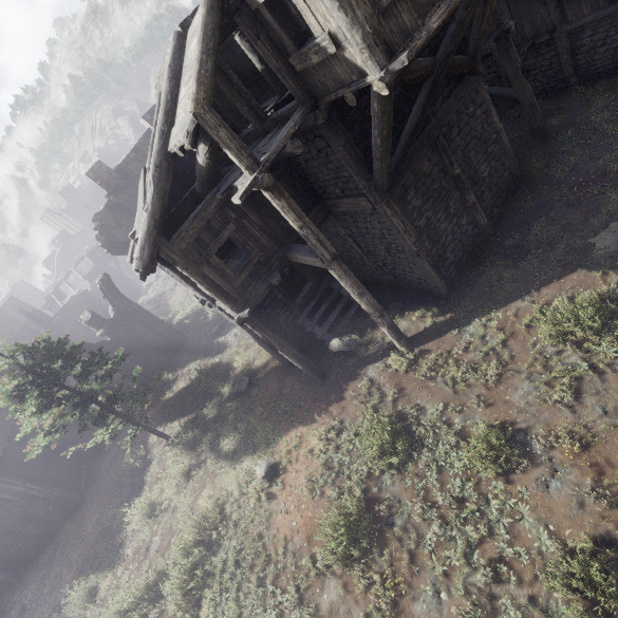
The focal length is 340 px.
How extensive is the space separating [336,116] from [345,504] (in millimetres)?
10027

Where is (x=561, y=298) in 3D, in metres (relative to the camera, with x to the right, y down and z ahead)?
(6.44, -0.28, 8.63)

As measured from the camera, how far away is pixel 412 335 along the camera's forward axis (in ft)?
37.6

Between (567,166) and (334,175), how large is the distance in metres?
8.02

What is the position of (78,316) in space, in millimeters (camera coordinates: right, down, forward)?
(-25976, 784, 38103)

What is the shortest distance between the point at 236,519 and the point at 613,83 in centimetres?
2053

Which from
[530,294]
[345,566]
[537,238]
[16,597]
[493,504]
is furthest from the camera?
[16,597]

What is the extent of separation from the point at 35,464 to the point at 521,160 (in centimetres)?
2895

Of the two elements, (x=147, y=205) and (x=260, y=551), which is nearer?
(x=147, y=205)

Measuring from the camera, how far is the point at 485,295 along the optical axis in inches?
409

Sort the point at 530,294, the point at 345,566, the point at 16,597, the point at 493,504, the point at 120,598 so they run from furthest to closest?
1. the point at 16,597
2. the point at 120,598
3. the point at 530,294
4. the point at 345,566
5. the point at 493,504

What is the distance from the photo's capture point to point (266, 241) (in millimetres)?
10624

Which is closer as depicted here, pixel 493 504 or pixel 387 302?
pixel 493 504

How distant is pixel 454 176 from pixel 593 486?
8.39 metres

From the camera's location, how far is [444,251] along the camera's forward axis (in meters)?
10.8

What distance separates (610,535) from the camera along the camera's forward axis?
5.80m

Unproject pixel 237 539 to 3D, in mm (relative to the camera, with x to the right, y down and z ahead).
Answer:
(-2312, 7393, 11010)

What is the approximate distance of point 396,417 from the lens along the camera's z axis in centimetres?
979

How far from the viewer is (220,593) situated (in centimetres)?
1010

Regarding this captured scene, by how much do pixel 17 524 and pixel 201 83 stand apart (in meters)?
24.4

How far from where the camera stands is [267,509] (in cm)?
1094

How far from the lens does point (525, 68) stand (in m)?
14.5

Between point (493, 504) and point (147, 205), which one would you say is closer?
point (493, 504)
